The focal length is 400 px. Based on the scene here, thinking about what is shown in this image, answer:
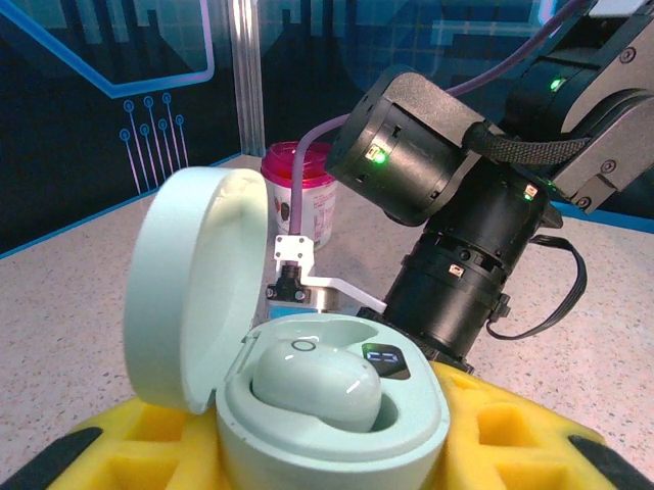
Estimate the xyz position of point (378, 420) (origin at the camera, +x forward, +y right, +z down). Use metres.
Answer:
(0.064, 0.008, 0.028)

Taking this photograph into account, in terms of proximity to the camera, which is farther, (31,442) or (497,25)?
(497,25)

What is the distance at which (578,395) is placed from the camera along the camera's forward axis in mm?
297

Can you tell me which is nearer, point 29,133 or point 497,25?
point 29,133

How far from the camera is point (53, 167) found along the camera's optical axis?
51.8 cm

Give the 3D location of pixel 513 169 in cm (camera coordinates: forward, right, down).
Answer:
(21.1, 10.0, -4.0)

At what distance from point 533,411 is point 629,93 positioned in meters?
0.169

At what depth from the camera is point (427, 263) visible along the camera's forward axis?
0.718 feet

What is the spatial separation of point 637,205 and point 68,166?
812 millimetres

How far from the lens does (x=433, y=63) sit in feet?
2.058

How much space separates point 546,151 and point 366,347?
147 millimetres

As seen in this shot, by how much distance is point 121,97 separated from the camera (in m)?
0.577

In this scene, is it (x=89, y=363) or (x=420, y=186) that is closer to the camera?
(x=420, y=186)

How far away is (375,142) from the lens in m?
0.189

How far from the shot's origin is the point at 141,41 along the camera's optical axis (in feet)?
1.919

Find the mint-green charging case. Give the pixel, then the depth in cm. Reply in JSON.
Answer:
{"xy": [409, 424], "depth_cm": 5.8}

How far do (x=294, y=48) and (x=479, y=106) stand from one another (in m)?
0.346

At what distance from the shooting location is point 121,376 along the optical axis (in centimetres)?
30.9
